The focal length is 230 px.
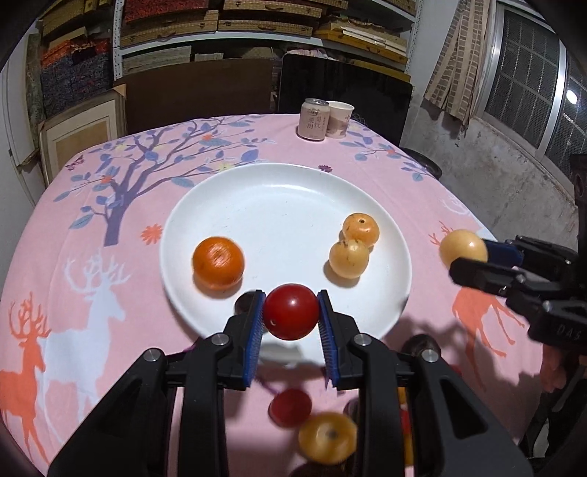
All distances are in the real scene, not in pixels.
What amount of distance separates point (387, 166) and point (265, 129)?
287 millimetres

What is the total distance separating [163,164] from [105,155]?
20.4cm

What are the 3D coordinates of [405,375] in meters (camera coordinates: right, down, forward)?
(0.040, 0.046, 0.061)

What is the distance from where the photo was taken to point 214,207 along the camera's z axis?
25.6cm

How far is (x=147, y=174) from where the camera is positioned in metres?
0.32

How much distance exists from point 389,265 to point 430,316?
79 millimetres

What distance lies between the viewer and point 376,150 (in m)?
0.48

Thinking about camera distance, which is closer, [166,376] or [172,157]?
[166,376]

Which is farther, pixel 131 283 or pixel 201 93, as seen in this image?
pixel 201 93

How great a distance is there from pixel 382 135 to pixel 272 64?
0.94 m

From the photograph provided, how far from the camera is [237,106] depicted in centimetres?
109.2

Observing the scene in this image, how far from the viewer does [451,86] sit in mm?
883

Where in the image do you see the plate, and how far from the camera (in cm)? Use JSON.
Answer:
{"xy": [286, 219], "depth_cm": 27.2}

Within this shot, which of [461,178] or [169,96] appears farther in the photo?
[461,178]

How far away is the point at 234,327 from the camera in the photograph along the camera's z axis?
9.0 cm

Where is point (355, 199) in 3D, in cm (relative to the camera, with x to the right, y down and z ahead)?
(8.7, -5.7, 29.1)

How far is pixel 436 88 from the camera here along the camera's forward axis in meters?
1.02

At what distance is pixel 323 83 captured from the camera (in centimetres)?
105.8
